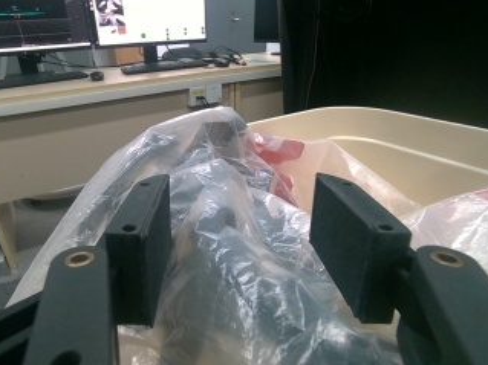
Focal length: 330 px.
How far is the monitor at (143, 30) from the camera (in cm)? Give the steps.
Actual size ≈ 58.1 cm
Opposite edges: (94, 30), (205, 30)
Size in pixels = 205 - 94 = 111 px
Distance from the camera = focal length * actual size / size in pixels = 330 * 58.1 / 111 = 172.7 cm
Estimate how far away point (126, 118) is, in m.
1.430
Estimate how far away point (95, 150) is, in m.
1.426
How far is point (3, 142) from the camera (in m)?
1.249
